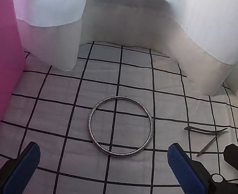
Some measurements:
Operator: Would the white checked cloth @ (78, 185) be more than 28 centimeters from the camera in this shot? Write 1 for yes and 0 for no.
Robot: 0
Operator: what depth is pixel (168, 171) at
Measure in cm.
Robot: Roughly 15.5 centimeters
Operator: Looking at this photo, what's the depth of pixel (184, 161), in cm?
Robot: Roughly 8.8 centimeters
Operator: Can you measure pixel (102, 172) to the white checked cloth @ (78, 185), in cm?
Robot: Roughly 2.7 centimeters
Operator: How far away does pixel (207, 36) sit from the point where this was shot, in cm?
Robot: Roughly 15.7 centimeters
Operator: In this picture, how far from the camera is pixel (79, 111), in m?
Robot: Roughly 0.177 meters
